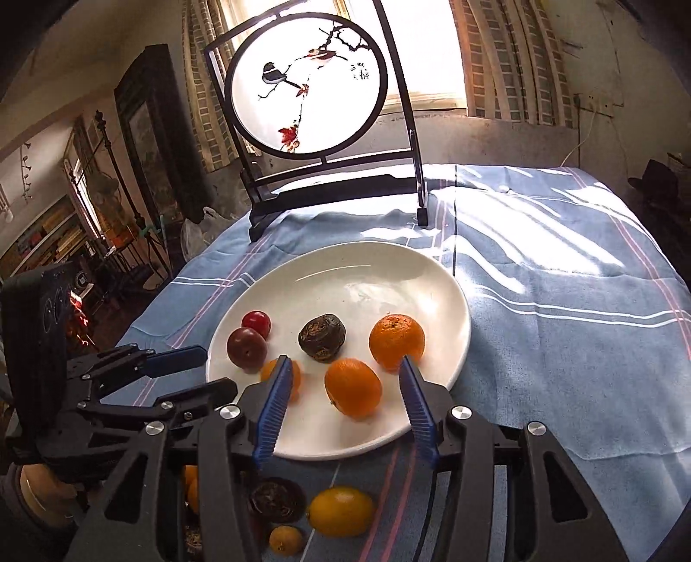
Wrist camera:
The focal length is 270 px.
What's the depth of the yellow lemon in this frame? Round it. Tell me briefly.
Maybe 12 cm.
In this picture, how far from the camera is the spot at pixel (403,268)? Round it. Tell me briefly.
About 30 cm.
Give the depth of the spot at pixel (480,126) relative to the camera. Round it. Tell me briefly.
Maybe 82 cm.
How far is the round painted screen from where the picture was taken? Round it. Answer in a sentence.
I'd say 36 cm.
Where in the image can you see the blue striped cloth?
(561,345)
